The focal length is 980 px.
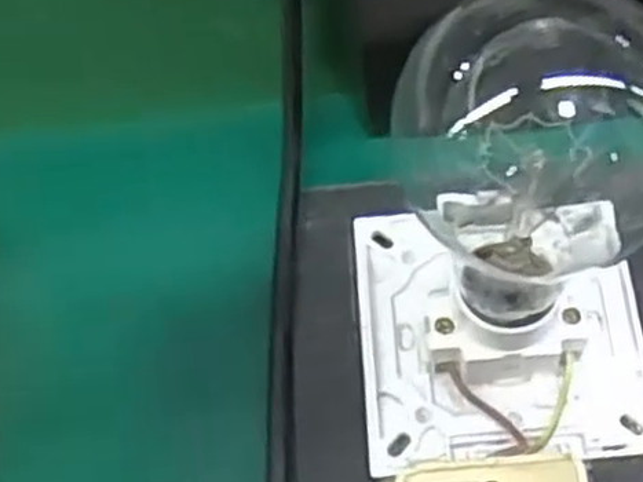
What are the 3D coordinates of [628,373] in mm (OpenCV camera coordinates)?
(95, 41, 295)

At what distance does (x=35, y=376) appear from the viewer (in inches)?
12.46

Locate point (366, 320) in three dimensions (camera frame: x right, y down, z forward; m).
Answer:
(0.015, 0.025, 0.310)

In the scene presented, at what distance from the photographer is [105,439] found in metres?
0.318

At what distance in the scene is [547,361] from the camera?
0.294 meters

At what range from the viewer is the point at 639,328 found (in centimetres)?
30.0

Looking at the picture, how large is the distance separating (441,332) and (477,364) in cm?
1.5

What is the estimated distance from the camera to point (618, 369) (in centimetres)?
29.6

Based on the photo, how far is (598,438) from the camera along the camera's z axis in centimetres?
28.4

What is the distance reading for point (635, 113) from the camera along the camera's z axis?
20.3cm

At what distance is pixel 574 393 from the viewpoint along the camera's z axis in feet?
0.964

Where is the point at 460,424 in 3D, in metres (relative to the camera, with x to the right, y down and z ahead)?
(0.042, 0.055, 0.291)

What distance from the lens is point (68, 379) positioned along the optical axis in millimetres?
320
